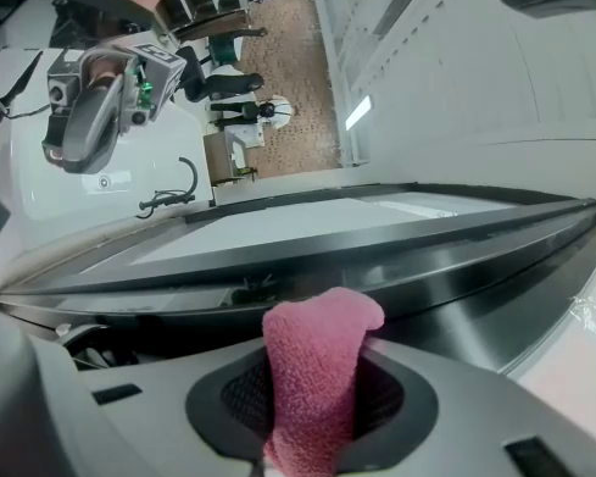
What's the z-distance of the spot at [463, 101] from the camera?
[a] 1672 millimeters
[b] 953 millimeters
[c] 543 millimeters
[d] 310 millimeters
b
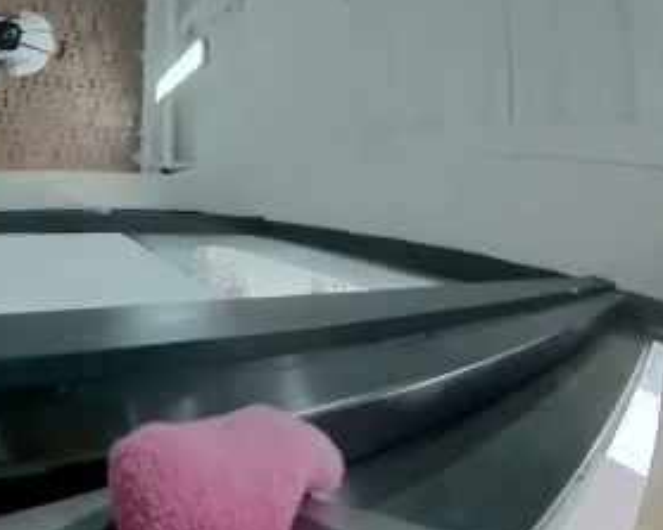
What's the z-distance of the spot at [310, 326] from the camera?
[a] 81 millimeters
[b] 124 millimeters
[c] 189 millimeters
c
